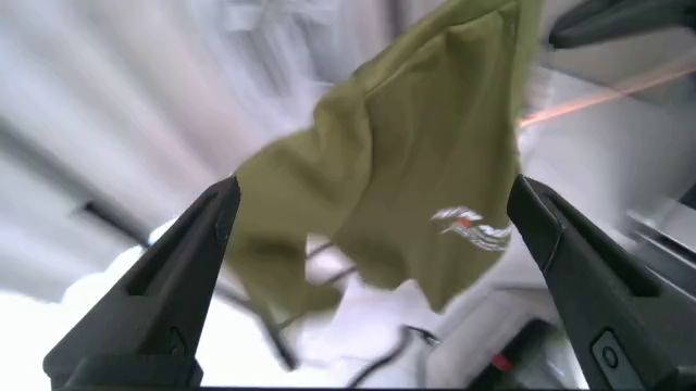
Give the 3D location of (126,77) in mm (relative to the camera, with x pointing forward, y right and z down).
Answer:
(1077, -678, -373)

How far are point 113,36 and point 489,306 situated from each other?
4.112 feet

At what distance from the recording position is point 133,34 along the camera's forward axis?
1027 mm

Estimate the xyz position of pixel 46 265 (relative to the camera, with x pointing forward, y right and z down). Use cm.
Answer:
(128.0, -110.3, 24.8)

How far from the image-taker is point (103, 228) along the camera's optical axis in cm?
129.7

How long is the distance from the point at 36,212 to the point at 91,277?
1.304 feet

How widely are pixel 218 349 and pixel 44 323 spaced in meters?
0.786

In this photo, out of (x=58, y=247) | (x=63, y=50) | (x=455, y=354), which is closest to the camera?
(x=455, y=354)

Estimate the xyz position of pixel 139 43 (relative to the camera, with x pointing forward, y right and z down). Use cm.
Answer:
(105.3, -62.4, -46.7)

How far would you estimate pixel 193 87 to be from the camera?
4.030 ft

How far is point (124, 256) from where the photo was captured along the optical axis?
1.403 m

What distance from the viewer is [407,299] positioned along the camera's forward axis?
1139 millimetres

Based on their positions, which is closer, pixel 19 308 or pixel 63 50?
pixel 63 50

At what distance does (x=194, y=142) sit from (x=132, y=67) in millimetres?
345

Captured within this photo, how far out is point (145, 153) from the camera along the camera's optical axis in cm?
127.1

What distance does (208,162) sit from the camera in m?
1.441

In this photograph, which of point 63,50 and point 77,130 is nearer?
point 63,50

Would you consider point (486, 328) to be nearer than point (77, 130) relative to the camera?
Yes

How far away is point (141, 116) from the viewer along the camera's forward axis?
117.9 centimetres

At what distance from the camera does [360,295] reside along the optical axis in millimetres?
1172

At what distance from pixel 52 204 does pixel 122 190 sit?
0.212m

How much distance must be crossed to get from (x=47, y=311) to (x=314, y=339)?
3.571ft

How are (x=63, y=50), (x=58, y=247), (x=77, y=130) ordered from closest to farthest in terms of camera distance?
(x=63, y=50), (x=77, y=130), (x=58, y=247)
